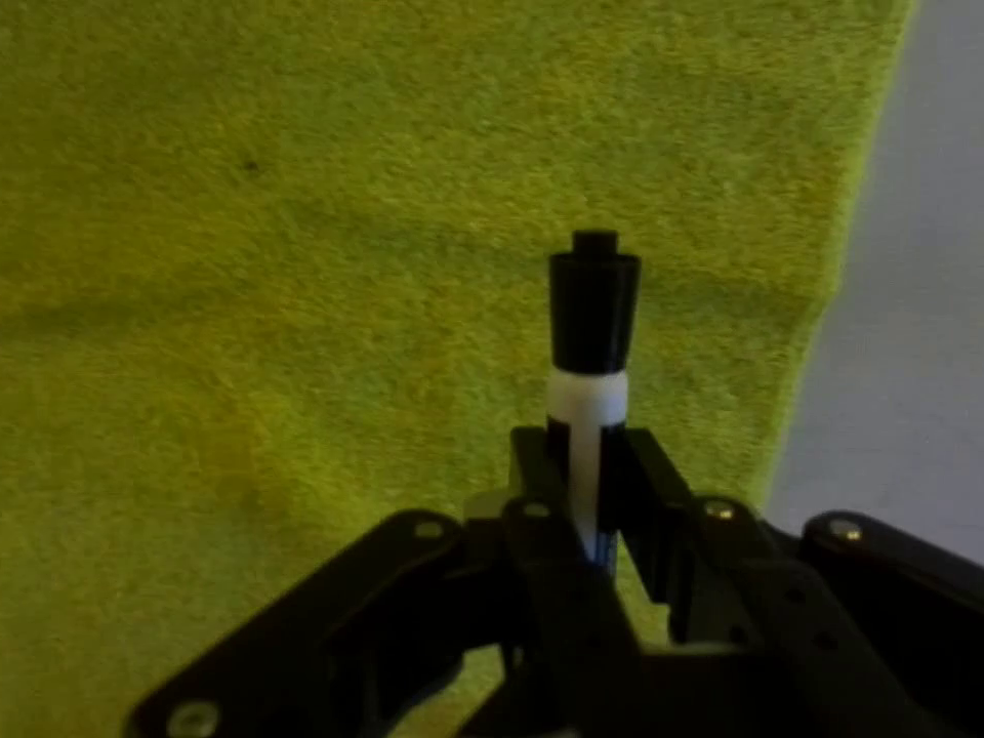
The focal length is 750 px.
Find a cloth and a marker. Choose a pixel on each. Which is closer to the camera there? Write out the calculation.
Cloth: at (182, 218), depth ≈ 21.5 cm
Marker: at (592, 273), depth ≈ 14.3 cm
Depths: 14.3 < 21.5
Closer to the camera: marker
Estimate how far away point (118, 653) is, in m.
0.260
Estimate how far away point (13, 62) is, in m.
0.207
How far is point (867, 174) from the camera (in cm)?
20.3
